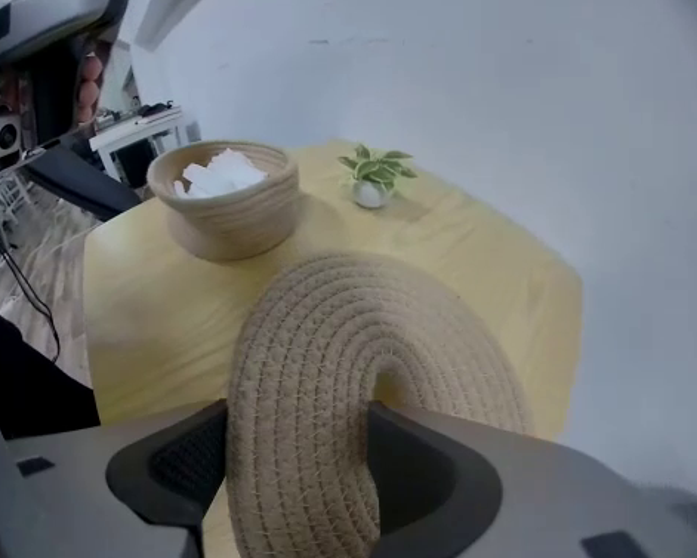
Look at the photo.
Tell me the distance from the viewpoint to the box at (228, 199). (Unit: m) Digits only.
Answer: 0.172
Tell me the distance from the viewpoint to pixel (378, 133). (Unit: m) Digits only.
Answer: 0.473
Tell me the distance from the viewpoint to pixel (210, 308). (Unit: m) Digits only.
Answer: 0.184
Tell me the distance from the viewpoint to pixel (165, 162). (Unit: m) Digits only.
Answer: 0.216
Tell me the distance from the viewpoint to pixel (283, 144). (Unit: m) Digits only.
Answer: 0.699
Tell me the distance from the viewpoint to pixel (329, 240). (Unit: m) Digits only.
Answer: 0.270
